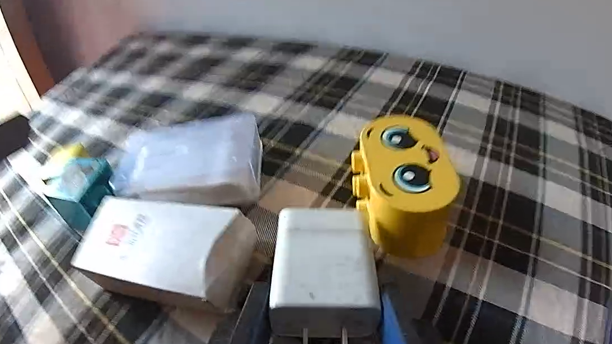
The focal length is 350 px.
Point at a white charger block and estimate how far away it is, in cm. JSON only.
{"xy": [325, 293], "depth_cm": 10.9}
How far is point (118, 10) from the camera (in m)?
0.408
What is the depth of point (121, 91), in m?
0.291
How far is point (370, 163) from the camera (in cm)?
14.4
